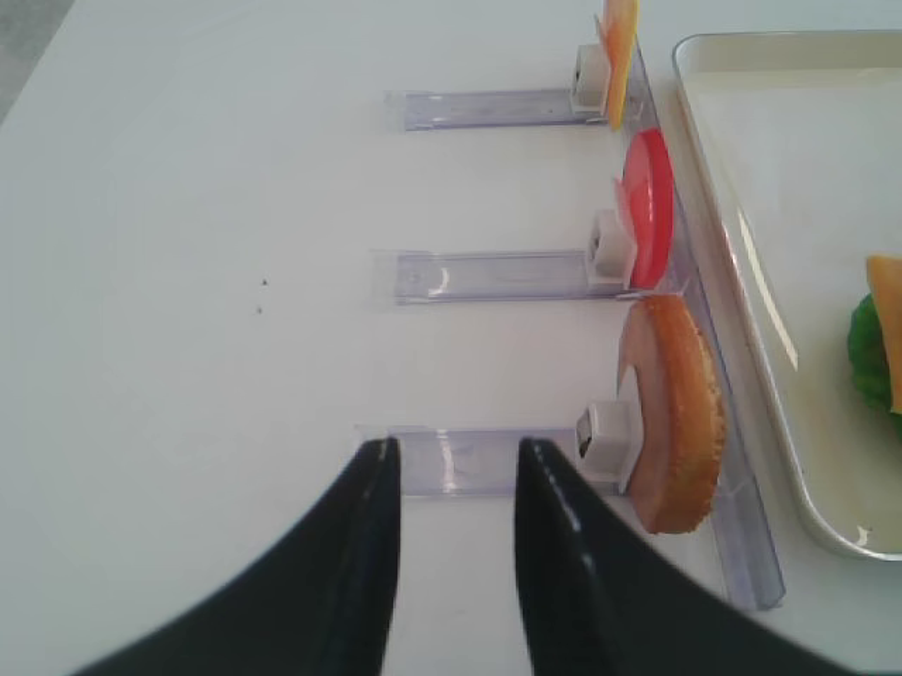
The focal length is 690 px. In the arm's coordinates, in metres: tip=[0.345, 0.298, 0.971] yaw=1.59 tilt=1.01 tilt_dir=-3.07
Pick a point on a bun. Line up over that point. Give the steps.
Bun: pixel (663, 341)
Going straight down, the gripper lands at: (488, 655)
Offset right in the image ≈ 0.065 m
Offset up in the image ≈ 0.078 m
Image right, in the arm's axes = (cos(yaw), sin(yaw)) = (cos(1.59), sin(1.59)) = (-0.019, 1.000)
Image up, in the arm's axes = (-sin(yaw), cos(yaw)) = (-1.000, -0.019)
Move = offset right × image right + offset up × image up = 0.065 × (-0.019, 1.000) + 0.078 × (-1.000, -0.019) = (-0.079, 0.064) m
Target = tip + move = (0.345, 0.298) + (-0.079, 0.064) = (0.266, 0.362) m
Length of the move = √((-0.079)² + 0.064²) = 0.102 m
Already lined up (within 0.02 m)? 0.102 ≥ 0.02, so no
